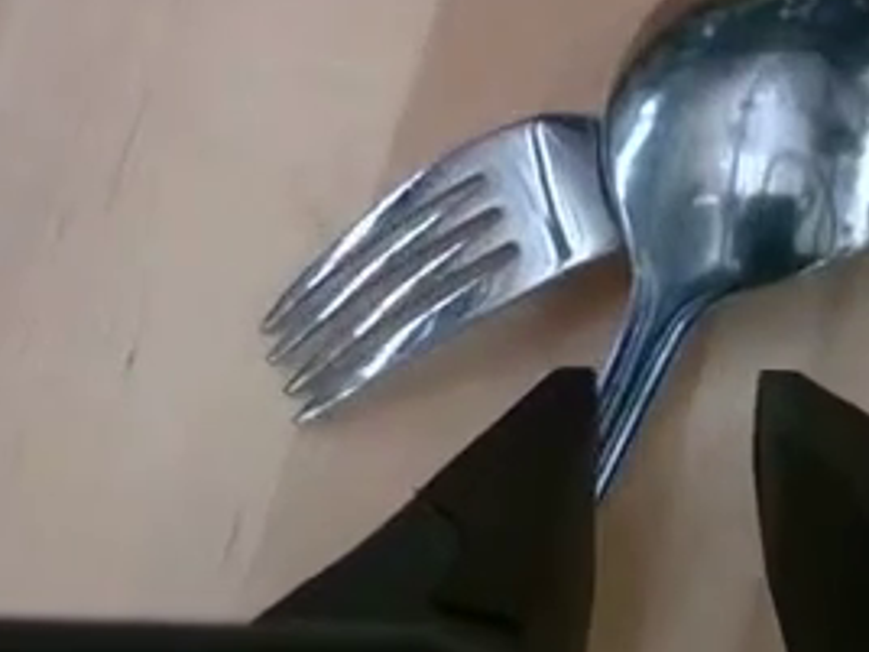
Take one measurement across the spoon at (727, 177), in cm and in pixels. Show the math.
Physical size ≈ 3.0 cm
Edges: (626, 67), (810, 267)
Size in pixels = √((810 − 626)² + (267 − 67)²) = 272 px
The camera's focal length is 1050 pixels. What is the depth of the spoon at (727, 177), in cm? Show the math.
Depth = focal length × physical size / size in pixels = 1050 × 3.0 / 272 = 11.6 cm
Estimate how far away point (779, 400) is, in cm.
9.7
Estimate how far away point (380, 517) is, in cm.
12.8
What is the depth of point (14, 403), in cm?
14.0
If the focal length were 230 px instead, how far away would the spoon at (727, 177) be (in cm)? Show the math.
Depth = focal length × physical size / size in pixels = 230 × 3.0 / 272 = 2.5 cm
